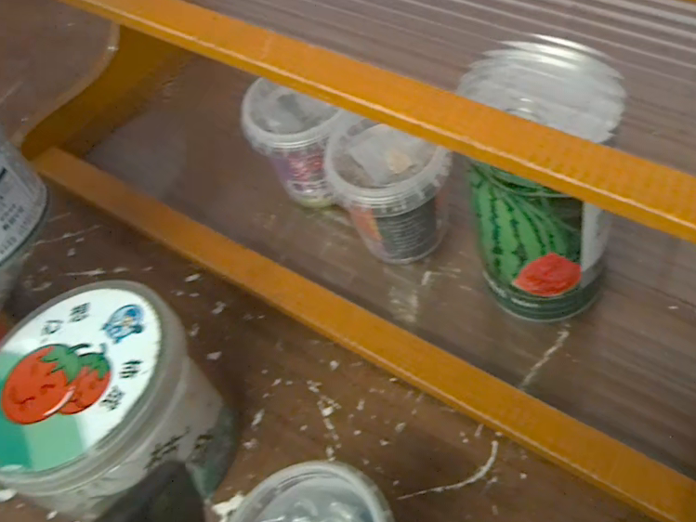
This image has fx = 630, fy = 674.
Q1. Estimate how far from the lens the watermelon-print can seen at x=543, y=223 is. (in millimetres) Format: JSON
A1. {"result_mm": 270}

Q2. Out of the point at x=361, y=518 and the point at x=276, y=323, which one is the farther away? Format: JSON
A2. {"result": "point at x=276, y=323"}

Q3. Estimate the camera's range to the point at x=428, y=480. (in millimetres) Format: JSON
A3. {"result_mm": 328}

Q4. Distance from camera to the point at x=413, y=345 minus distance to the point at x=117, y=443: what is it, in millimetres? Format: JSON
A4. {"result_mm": 56}

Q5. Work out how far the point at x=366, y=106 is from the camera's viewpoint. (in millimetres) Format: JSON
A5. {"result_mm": 252}

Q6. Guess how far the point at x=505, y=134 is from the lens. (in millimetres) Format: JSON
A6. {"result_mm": 224}

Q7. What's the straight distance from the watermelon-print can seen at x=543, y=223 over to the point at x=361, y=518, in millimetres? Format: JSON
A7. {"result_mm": 133}

